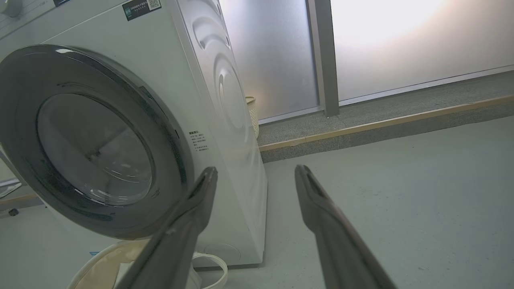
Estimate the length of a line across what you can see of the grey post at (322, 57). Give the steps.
Physical size ≈ 11.6 cm
Endpoints: (314, 58), (335, 56)
Size in pixels = √((335 − 314)² + (58 − 56)²) = 21 px
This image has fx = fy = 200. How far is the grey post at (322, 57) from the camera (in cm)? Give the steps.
Depth = focal length × physical size / size in pixels = 200 × 11.6 / 21 = 110.5 cm
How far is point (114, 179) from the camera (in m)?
0.54
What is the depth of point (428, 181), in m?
0.76
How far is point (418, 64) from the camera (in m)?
1.21
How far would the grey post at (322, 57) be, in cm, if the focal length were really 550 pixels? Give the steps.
Depth = focal length × physical size / size in pixels = 550 × 11.6 / 21 = 303.8 cm
